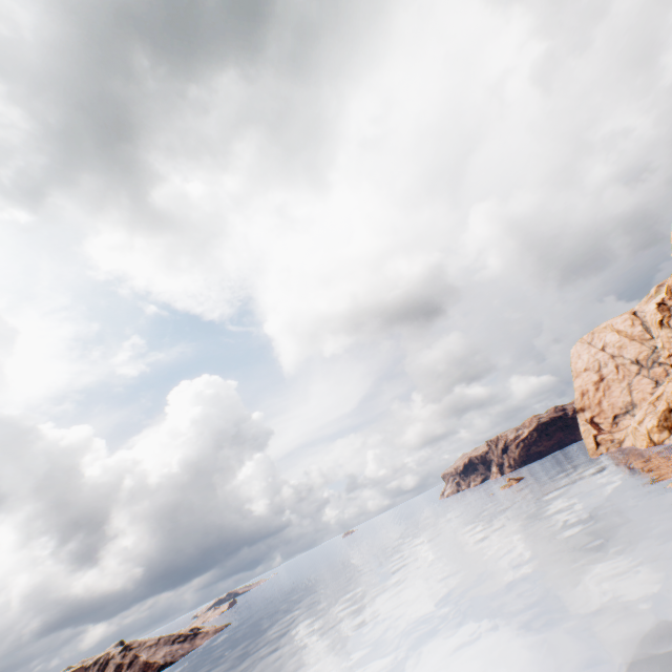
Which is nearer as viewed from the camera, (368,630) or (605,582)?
(605,582)

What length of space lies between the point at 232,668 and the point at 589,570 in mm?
59708

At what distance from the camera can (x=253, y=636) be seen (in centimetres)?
7356

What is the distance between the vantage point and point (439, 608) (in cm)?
3809

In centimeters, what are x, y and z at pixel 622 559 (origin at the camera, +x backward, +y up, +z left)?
(-2898, -1925, -2468)

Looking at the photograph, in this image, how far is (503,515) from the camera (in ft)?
227

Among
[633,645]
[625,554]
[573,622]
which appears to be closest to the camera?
[633,645]

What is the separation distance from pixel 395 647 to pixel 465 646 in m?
9.77

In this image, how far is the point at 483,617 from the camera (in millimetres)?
30875

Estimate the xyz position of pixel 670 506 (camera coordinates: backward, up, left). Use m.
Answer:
(-34.44, -17.49, -34.28)

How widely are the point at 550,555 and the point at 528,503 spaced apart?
35864mm

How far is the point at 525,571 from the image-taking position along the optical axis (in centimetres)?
3634

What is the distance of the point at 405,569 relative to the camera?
212ft

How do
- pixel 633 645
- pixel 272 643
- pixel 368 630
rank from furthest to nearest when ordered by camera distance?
pixel 272 643 → pixel 368 630 → pixel 633 645

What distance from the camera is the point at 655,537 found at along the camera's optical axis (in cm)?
2986

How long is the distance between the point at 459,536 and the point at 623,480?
3285 centimetres

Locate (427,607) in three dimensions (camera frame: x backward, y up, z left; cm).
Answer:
(-4016, -3244, -1098)

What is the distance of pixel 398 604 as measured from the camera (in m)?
46.8

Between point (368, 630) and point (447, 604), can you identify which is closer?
point (447, 604)

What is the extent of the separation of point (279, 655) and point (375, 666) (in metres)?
27.6

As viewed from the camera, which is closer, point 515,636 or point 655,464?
point 515,636

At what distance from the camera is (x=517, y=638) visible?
25.2 m

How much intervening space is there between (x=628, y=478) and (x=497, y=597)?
3387 cm
